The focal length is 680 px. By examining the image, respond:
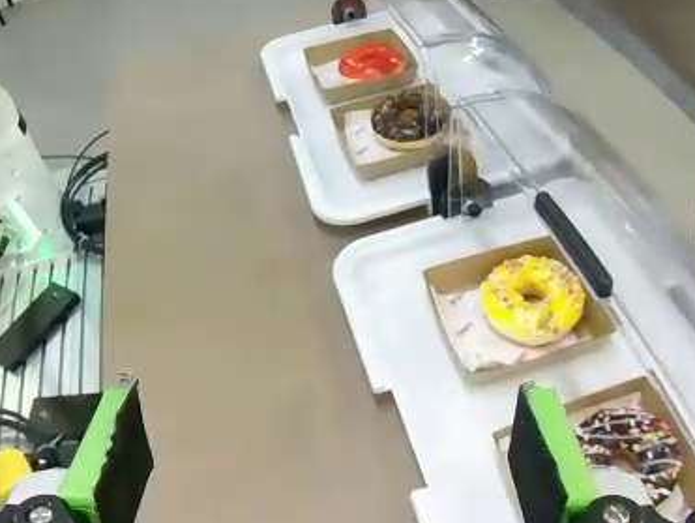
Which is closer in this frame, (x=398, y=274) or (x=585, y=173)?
(x=585, y=173)

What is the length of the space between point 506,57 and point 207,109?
495 millimetres

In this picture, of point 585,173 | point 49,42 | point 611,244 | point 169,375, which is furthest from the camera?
point 49,42

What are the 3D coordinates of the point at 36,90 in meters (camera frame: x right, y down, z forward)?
(-1.441, -0.782, 2.866)

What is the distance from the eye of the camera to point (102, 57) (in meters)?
2.97

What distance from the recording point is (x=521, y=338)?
586 mm

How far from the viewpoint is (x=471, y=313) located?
0.63 m

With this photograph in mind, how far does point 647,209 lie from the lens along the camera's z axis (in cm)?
45.7

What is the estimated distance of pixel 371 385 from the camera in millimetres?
577

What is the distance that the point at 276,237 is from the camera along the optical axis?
755 millimetres

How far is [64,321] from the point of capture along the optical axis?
91.4 centimetres

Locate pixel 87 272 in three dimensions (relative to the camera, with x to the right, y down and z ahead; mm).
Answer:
(-388, 20, 968)

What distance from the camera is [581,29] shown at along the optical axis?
2645 millimetres

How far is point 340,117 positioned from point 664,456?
573 mm

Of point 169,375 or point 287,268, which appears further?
point 287,268

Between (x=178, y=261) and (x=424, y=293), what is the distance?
281 mm

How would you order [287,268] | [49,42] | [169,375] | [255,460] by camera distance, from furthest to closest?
[49,42] → [287,268] → [169,375] → [255,460]

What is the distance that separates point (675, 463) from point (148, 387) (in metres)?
0.47

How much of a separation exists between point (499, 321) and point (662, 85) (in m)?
2.12

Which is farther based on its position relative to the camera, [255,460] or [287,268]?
[287,268]

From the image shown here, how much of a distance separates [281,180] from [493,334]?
1.131 ft

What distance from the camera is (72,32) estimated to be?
3.27 m

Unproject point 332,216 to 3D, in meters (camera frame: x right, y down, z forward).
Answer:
(-0.016, -0.048, 0.729)
